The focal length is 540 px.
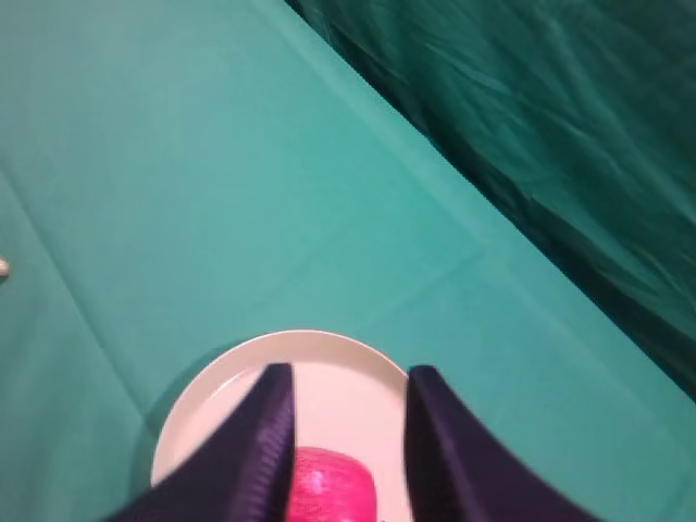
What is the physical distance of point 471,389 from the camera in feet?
1.32

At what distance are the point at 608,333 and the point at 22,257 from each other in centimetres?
46.0

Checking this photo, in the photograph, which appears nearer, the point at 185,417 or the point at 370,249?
the point at 185,417

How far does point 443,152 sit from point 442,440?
51.7cm

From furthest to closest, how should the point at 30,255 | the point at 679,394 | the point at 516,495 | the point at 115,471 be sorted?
the point at 679,394, the point at 30,255, the point at 115,471, the point at 516,495

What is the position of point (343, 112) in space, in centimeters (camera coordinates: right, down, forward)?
(-0.7, -14.4, 54.7)

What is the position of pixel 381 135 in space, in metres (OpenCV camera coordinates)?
(0.031, -0.120, 0.540)

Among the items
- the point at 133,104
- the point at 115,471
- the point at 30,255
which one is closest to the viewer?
the point at 115,471

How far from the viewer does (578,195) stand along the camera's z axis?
0.48 m

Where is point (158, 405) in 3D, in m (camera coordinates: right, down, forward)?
(-0.123, 0.096, 0.351)

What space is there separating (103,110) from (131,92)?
1.29 inches

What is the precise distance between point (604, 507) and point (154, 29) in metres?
0.58

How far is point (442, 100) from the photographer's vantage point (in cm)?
55.2

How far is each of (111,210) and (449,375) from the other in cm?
28.9

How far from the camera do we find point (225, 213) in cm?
44.6

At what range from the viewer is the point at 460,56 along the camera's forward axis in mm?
514

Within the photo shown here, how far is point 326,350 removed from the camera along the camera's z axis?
38.5cm

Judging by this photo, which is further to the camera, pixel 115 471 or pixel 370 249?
pixel 370 249

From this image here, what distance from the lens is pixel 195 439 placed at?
0.34m

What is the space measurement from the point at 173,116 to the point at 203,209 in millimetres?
111

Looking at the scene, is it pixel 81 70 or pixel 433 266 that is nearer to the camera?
pixel 433 266

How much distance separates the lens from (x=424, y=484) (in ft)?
0.32

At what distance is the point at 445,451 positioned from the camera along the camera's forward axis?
84 mm
